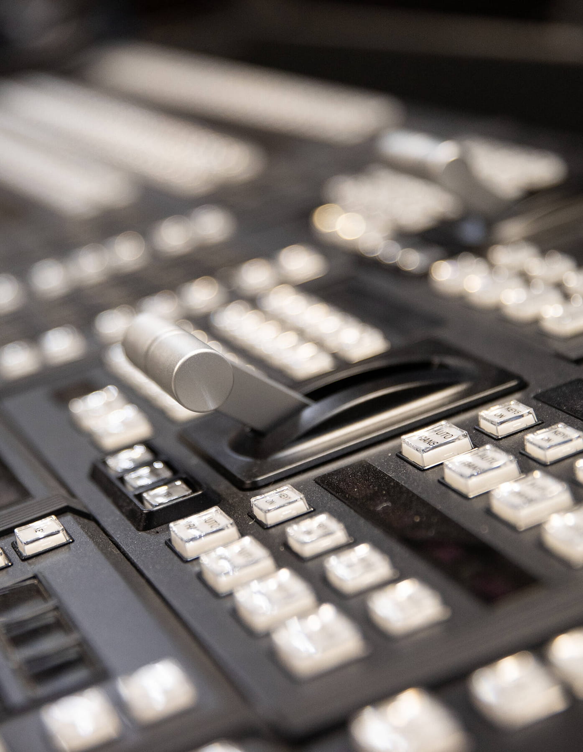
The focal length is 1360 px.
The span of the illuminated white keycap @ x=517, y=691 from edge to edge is 1.5 cm.
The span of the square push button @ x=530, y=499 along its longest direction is 1.9 cm.
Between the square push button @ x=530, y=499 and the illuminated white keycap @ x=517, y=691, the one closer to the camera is the illuminated white keycap.
